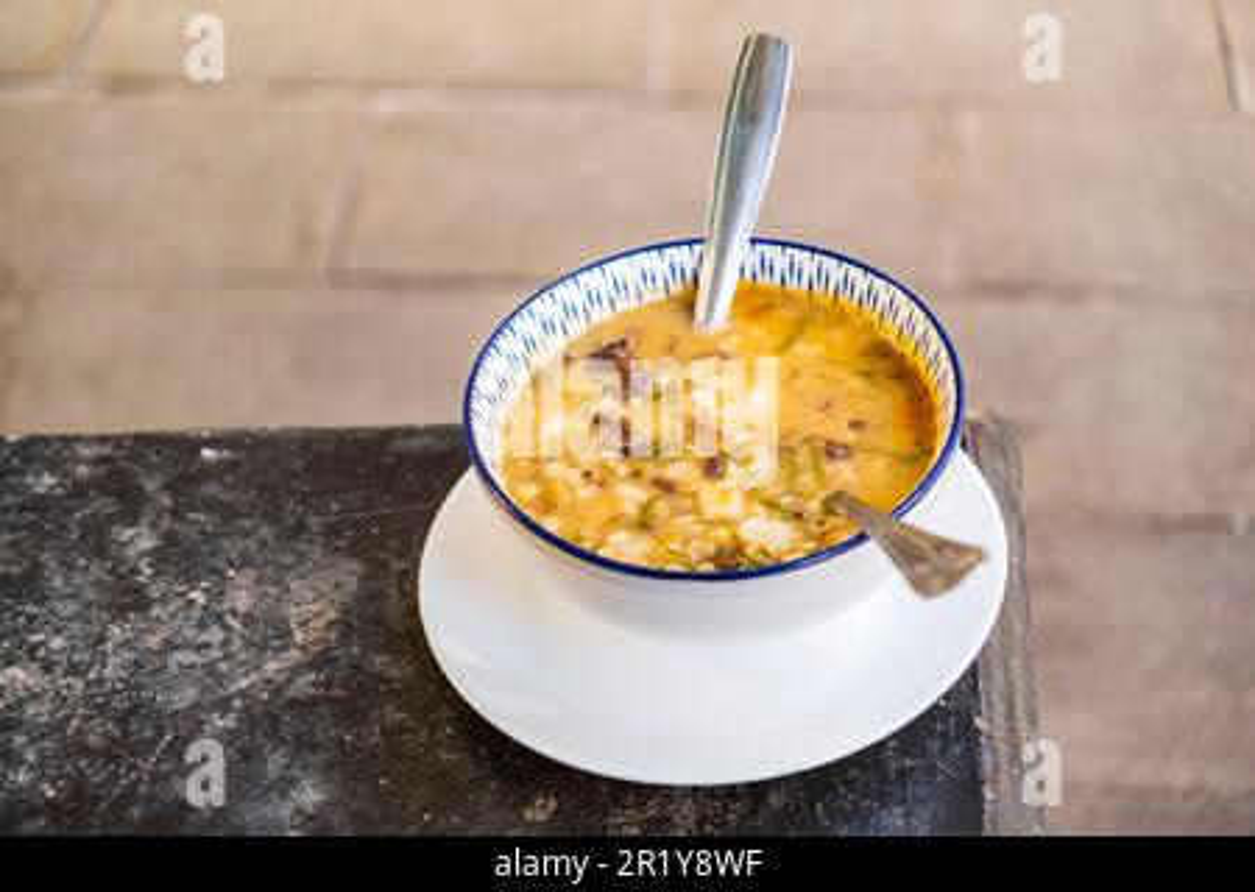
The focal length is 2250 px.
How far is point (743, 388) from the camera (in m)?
0.724
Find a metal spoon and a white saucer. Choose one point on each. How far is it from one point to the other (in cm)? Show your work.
Metal spoon: pixel (740, 171), depth: about 73.9 cm
White saucer: pixel (698, 681), depth: about 66.8 cm
Gap across the image: about 16.1 cm
Depth gap = 73.9 - 66.8 = 7.1 cm
Total distance = sqrt(gap across the image^2 + depth gap^2) = sqrt(16.1^2 + 7.1^2) = 17.6 cm
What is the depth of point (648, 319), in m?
0.751
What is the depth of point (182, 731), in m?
0.715
